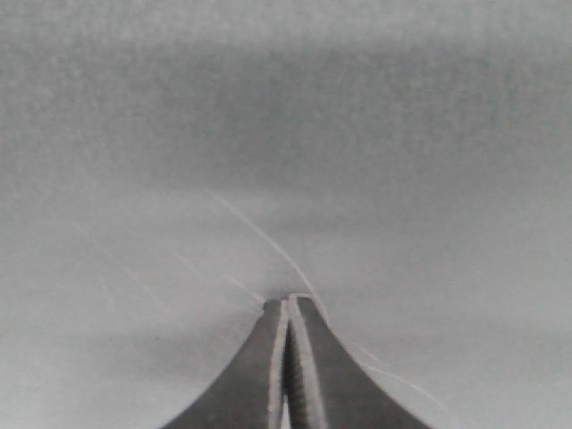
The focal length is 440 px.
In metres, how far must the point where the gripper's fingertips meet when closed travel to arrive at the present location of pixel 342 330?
0.03

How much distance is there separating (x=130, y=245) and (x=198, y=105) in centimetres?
4.2

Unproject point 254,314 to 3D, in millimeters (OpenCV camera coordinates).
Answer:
(-10, 32, 128)

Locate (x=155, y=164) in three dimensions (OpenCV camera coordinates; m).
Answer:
(-0.035, -0.011, 0.113)

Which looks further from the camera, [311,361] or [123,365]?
[123,365]

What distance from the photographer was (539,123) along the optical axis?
0.357 ft

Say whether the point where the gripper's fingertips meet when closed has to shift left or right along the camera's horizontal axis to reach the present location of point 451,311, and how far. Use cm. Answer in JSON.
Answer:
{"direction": "right", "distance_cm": 4.8}

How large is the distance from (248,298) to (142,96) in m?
0.06

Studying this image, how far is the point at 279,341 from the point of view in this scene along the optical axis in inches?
3.50

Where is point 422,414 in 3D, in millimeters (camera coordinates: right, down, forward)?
(45, 71, 150)

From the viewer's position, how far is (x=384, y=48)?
0.10 meters

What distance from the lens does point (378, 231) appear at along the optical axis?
0.396 feet

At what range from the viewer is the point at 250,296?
126 millimetres

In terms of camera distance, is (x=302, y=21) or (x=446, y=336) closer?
(x=302, y=21)

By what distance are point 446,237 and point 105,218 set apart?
9.2cm

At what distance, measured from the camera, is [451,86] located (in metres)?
0.11

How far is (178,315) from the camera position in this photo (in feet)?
0.41

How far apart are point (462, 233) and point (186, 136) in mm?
79

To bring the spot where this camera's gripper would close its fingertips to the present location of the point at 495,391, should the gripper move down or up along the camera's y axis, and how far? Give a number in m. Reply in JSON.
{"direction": "down", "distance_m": 0.031}

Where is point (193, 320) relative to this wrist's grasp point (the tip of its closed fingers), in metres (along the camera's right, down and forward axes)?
(-0.028, 0.001, 0.009)

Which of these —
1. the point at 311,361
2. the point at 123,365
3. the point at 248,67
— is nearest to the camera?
the point at 311,361

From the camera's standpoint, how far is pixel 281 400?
74 mm

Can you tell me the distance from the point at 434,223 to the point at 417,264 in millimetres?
13

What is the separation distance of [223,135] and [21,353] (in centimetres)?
9.0

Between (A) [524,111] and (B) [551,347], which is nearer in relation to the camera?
(A) [524,111]

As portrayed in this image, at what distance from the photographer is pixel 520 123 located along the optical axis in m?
0.11

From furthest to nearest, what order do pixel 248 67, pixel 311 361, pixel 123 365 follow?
pixel 123 365 → pixel 248 67 → pixel 311 361
